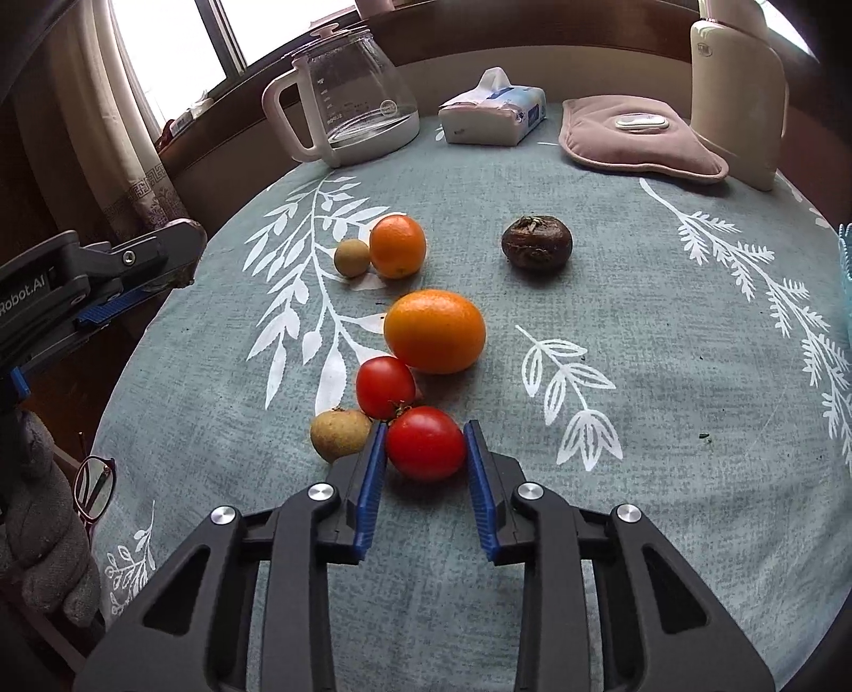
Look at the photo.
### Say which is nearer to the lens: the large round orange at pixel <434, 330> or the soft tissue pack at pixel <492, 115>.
The large round orange is closer to the camera.

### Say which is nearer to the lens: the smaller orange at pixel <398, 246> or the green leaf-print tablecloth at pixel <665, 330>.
The green leaf-print tablecloth is closer to the camera.

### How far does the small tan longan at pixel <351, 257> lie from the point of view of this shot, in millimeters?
Somewhere near 204 mm.

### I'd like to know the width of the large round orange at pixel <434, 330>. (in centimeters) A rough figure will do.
Roughly 4 cm.

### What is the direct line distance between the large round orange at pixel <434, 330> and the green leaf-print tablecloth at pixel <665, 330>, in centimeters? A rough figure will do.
approx 11 cm

